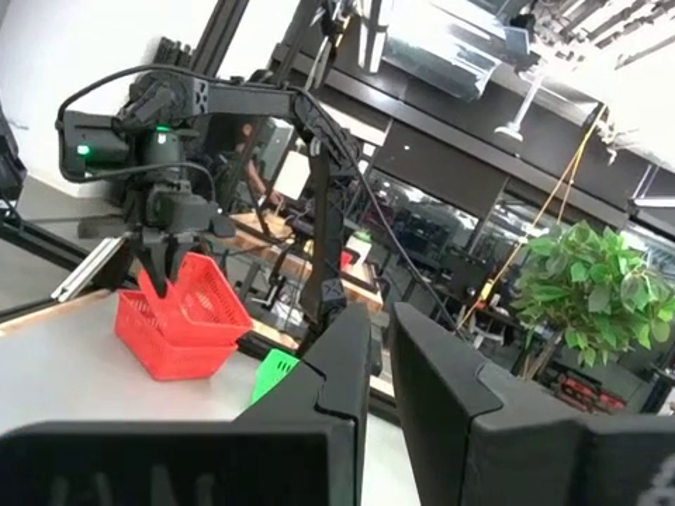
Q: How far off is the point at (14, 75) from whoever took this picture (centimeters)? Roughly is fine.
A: 323 centimeters.
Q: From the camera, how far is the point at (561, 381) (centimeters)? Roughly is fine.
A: 474 centimeters.
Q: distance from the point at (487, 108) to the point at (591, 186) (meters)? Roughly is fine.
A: 1.26 meters.
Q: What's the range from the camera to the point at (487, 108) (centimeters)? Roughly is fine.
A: 450 centimeters.
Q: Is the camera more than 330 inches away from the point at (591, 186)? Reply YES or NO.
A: NO.
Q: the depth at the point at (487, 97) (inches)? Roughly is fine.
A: 177 inches.
